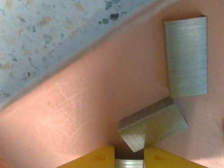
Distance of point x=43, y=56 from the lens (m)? 0.080 m
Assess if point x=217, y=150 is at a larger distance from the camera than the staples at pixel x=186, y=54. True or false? True
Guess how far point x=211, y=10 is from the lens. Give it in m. 0.065 m
